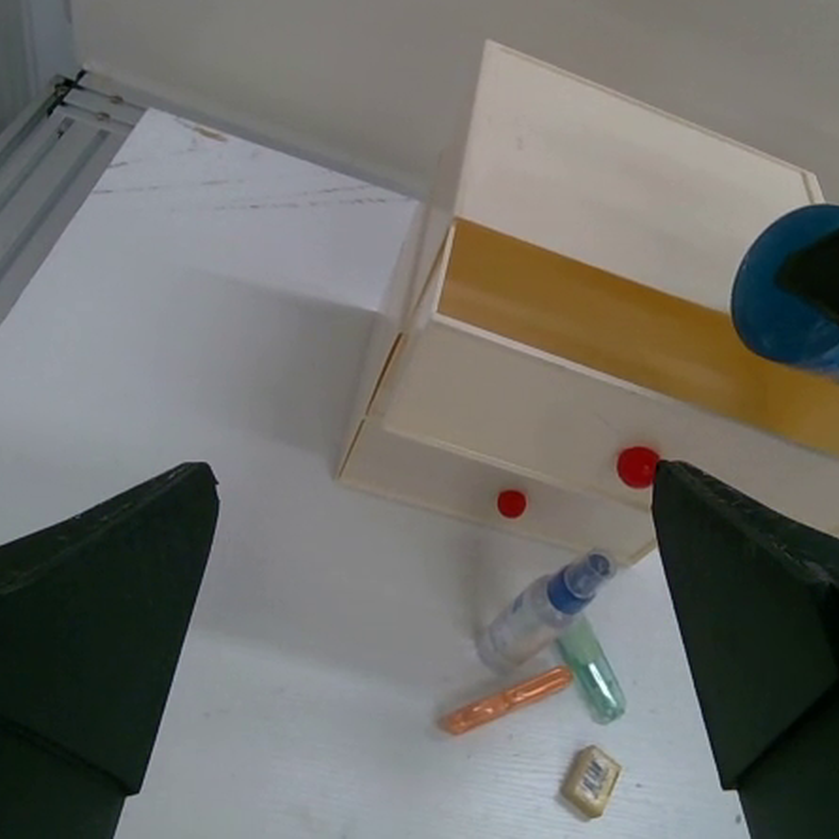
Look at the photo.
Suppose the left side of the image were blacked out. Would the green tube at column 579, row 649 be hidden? no
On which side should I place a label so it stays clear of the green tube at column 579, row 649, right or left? left
